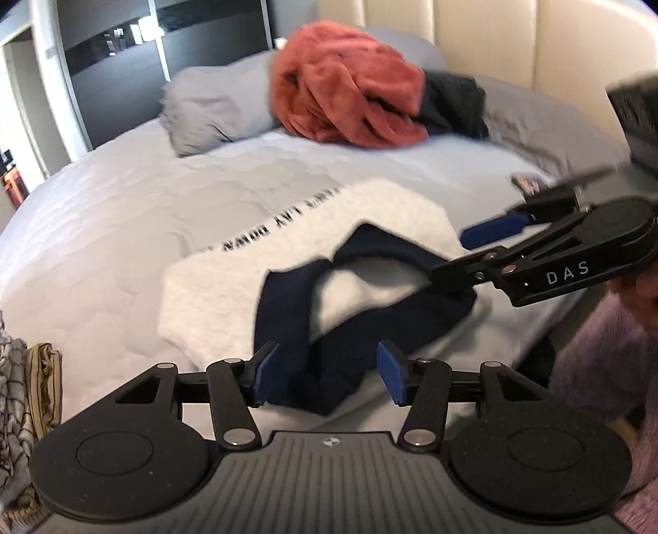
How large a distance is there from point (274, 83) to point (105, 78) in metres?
2.054

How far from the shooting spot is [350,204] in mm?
334

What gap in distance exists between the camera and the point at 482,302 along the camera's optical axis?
30.8 centimetres

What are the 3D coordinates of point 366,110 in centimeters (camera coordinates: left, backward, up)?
(-6.8, -53.6, 32.2)

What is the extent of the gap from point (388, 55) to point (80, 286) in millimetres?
742

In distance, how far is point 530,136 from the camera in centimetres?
54.3

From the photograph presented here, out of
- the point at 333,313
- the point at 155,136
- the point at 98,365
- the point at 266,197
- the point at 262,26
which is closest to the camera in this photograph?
the point at 333,313

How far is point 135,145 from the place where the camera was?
3.069 feet

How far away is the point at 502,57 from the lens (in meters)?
0.764

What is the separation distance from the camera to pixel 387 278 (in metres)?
0.264

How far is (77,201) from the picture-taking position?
0.661 meters

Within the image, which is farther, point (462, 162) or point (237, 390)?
point (462, 162)

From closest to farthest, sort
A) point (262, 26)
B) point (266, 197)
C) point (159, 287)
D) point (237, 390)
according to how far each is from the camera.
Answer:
point (237, 390)
point (159, 287)
point (266, 197)
point (262, 26)

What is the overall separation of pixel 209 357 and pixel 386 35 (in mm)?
1206

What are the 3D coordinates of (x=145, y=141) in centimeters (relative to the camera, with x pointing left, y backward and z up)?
(70.5, -93.9, 51.0)

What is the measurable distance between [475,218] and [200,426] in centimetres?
43.5

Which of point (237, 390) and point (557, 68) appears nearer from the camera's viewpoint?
point (237, 390)

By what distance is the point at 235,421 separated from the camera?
0.216ft

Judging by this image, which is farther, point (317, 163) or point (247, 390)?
point (317, 163)

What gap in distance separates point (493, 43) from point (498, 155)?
2.092ft

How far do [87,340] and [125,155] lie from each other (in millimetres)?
879

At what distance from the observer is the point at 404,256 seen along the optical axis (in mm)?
266

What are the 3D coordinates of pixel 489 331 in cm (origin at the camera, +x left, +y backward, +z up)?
(-16.5, -29.1, -5.8)
